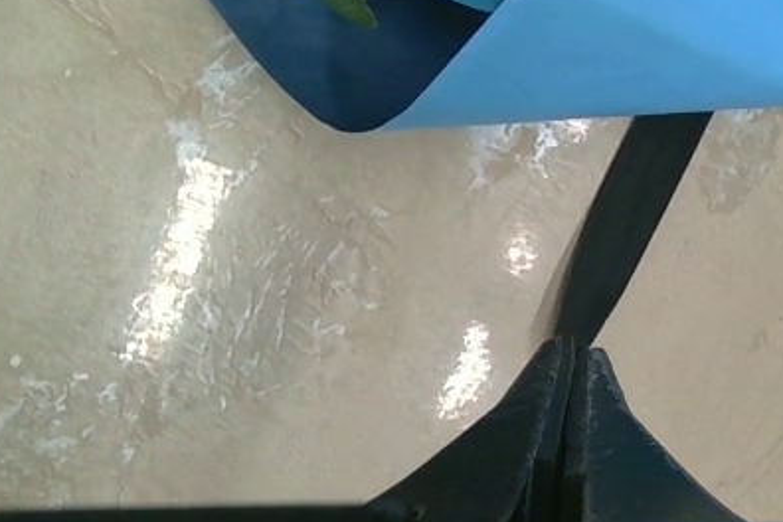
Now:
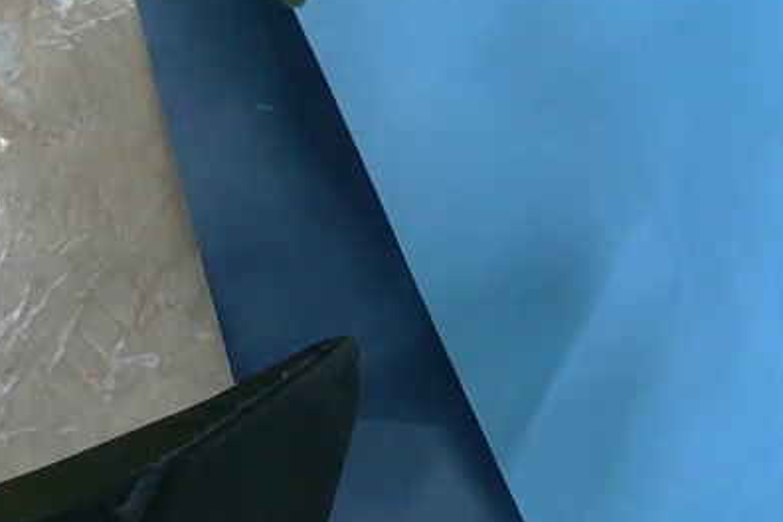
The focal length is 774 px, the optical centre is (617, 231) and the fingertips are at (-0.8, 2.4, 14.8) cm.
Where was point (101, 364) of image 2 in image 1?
[308, 337]
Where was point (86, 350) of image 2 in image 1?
[296, 329]
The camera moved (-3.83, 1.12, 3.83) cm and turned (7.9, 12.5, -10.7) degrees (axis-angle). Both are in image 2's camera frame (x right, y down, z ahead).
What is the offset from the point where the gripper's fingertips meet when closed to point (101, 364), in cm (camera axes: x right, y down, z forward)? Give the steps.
In image 1: (308, 337)
Lens distortion: too large to triangulate
Depth: about 16.9 cm
Right of the camera = (x - centre x) * depth / focal length = (101 - 617) * 16.9 / 774 = -11.3 cm
Down from the camera = (y - centre y) * depth / focal length = (364 - 231) * 16.9 / 774 = 2.9 cm
Offset = (right, down, depth) - fingertips = (-11.3, 2.9, 16.9) - (-0.8, 2.4, 14.8) = (-10.5, 0.5, 2.1) cm
Between the fingers? no
